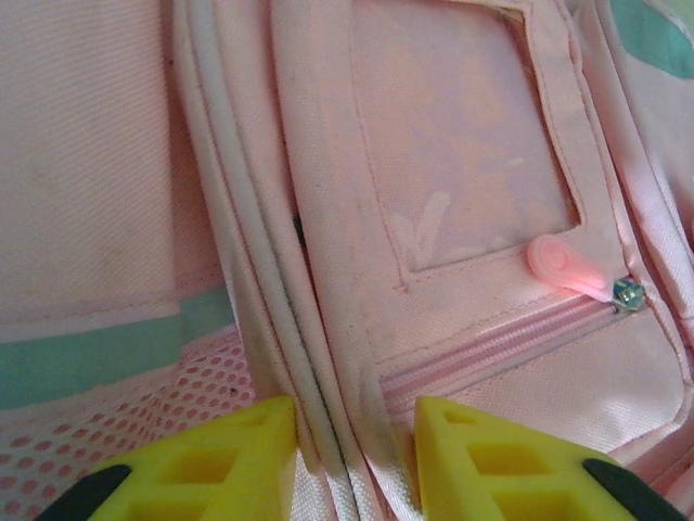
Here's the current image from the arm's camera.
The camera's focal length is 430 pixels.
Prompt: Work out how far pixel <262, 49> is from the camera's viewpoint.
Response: By my estimate, pixel <262, 49> is 92 millimetres from the camera.

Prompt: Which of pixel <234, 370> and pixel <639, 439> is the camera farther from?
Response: Of pixel <234, 370> and pixel <639, 439>, the one farther from the camera is pixel <639, 439>.

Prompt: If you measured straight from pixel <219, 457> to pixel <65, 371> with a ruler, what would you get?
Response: The estimated distance from pixel <65, 371> to pixel <219, 457> is 32 millimetres.

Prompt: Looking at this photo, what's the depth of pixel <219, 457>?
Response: In camera coordinates, pixel <219, 457> has a depth of 72 millimetres.

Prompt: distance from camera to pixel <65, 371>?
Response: From the lens, pixel <65, 371> is about 75 millimetres away.

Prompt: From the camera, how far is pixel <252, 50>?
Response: Seen from the camera, pixel <252, 50> lies at a depth of 90 millimetres.

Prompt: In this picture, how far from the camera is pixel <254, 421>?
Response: The distance from the camera to pixel <254, 421> is 79 millimetres.

